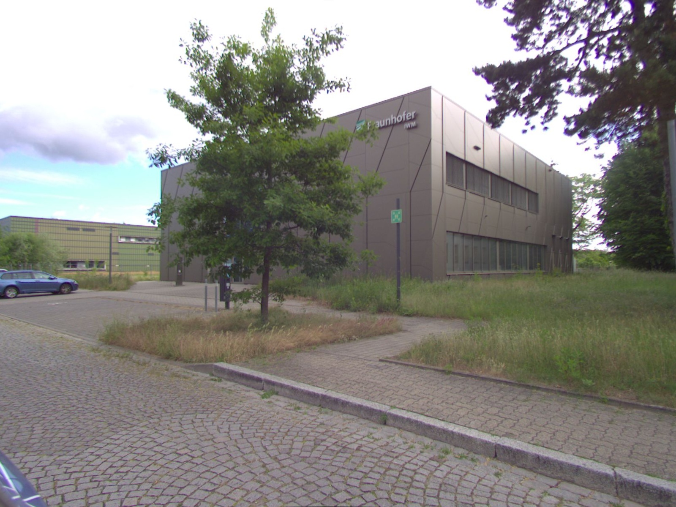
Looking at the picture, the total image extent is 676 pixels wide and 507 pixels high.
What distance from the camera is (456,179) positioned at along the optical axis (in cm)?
2289

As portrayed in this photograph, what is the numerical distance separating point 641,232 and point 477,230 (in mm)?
27781

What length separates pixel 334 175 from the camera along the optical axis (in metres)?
9.60

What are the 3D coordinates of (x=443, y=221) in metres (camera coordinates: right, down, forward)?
(5.35, -1.58, 21.43)

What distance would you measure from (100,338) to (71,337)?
1.41m

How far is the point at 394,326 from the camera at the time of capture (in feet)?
32.1

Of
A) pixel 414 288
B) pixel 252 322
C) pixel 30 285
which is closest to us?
pixel 252 322

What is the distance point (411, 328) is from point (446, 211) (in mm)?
12318

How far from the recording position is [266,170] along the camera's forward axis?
28.1ft

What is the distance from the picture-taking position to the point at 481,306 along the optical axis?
13931 millimetres

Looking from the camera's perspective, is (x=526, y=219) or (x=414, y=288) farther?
(x=526, y=219)

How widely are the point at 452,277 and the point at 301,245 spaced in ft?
47.2

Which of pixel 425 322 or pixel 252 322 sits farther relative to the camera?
pixel 425 322

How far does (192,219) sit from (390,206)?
14.4 meters

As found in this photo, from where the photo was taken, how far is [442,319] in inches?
472

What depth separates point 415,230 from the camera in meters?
21.1

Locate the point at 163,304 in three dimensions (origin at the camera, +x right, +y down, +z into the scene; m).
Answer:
(-7.82, 2.21, 18.80)

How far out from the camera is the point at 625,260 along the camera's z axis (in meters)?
43.3

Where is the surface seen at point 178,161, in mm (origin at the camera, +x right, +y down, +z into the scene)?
(-3129, -1764, 8239)

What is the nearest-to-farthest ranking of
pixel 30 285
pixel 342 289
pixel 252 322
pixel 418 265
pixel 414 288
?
pixel 252 322 → pixel 342 289 → pixel 414 288 → pixel 418 265 → pixel 30 285

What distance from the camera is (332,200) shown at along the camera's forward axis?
973 centimetres

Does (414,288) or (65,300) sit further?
(65,300)

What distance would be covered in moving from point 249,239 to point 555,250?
121ft
